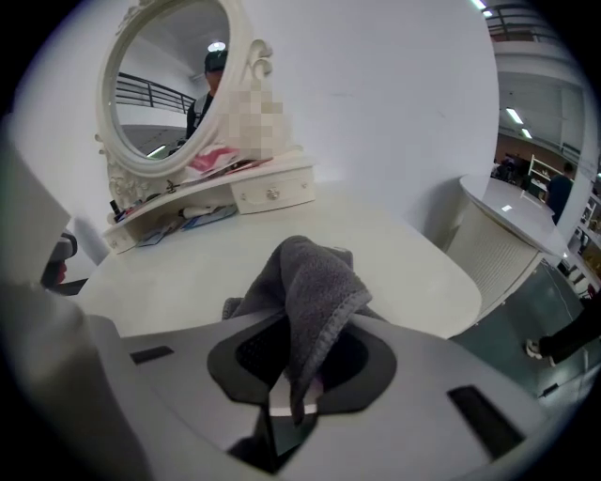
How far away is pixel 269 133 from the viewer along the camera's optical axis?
0.955 feet

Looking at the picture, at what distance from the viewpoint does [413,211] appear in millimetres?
541

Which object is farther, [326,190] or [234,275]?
[326,190]

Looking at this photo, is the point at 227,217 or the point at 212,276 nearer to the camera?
the point at 212,276

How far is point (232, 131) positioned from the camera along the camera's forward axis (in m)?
0.278

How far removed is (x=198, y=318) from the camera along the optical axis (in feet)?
0.390

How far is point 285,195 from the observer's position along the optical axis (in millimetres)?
281

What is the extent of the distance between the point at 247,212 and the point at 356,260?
247 mm

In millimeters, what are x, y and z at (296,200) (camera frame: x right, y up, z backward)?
(-15, 85, -293)

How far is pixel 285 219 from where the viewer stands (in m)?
0.258

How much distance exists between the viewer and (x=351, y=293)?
2.67 inches

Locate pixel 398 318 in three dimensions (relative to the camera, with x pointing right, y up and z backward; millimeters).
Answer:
(81, -66, -99)

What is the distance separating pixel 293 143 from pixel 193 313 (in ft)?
1.298

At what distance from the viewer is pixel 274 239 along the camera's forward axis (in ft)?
0.698

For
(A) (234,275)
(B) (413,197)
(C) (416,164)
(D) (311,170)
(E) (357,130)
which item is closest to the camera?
(A) (234,275)

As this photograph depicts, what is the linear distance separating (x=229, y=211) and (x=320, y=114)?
0.344 m

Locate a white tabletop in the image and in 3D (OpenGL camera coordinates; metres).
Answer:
(395,253), at (0.114, -0.015, -0.158)

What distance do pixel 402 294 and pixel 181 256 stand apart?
328 mm

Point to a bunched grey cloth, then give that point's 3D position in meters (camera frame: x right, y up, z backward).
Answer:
(315, 282), at (0.007, -0.024, -0.081)
